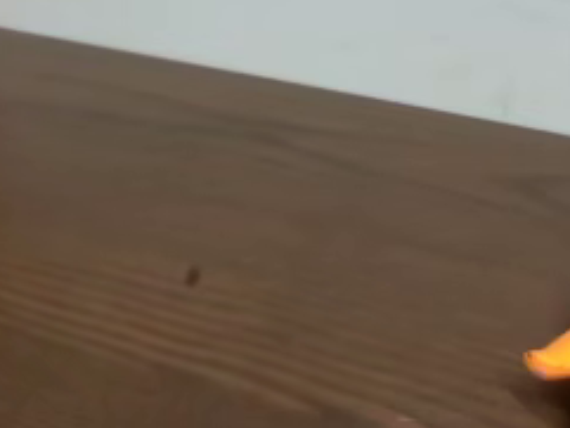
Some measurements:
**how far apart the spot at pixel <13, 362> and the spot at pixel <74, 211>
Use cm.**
Roughly 13.3 cm

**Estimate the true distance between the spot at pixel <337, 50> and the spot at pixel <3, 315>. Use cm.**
Roughly 35.2 cm

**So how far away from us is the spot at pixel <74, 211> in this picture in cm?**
Roughly 48.0 cm

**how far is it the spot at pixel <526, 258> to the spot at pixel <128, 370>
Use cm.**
Roughly 23.3 cm

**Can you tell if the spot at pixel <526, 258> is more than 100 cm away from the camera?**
No

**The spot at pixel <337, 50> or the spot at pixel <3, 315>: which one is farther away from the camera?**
The spot at pixel <337, 50>

